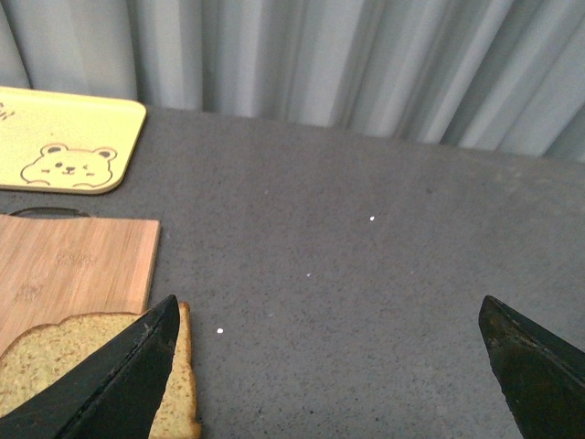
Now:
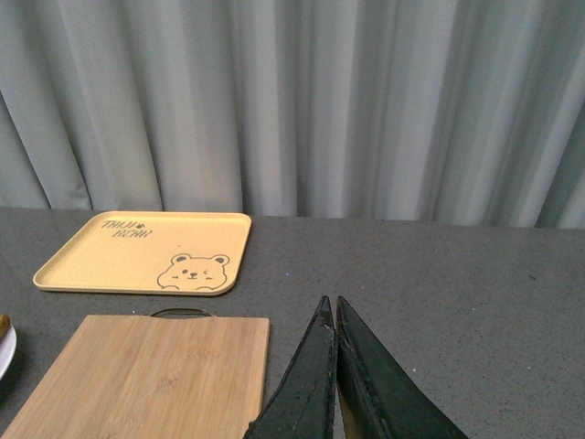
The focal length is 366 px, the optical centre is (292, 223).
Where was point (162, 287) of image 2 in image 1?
[27, 182]
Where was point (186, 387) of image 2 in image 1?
[55, 294]
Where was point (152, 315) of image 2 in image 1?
[11, 214]
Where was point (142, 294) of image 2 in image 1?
[0, 188]
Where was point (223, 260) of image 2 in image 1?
[109, 154]
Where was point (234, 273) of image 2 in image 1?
[121, 170]
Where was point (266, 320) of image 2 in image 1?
[155, 223]
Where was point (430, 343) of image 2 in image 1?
[327, 249]
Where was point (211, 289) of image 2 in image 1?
[92, 187]
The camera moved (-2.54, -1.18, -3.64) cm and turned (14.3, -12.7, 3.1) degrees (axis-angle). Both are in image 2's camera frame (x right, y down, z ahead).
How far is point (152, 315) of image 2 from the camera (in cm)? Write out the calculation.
Same point in image 1: (11, 214)
Lens distortion: small
Corrected for the turn = (11, 214) rotated by (-14.3, 12.7, -3.1) degrees = (120, 314)
Disparity in x = 120 - 152 = -32 px
Pixels from centre = 120 - 292 = -172 px
Depth = (focal length · move right - pixels from centre · move ahead) / disparity = (366 · (-2.54) - (-172) · (-3.64)) / (-32) = (-929.64 - 626.08) / (-32) = -1555.72 / (-32) = 48.6 cm
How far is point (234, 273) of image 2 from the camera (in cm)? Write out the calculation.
Same point in image 1: (121, 170)
Lens distortion: small
Corrected for the turn = (121, 170) rotated by (-14.3, 12.7, -3.1) degrees = (212, 269)
Disparity in x = 212 - 234 = -22 px
Pixels from centre = 212 - 292 = -80 px
Depth = (focal length · move right - pixels from centre · move ahead) / disparity = (366 · (-2.54) - (-80) · (-3.64)) / (-22) = (-929.64 - 291.2) / (-22) = -1220.84 / (-22) = 55.5 cm
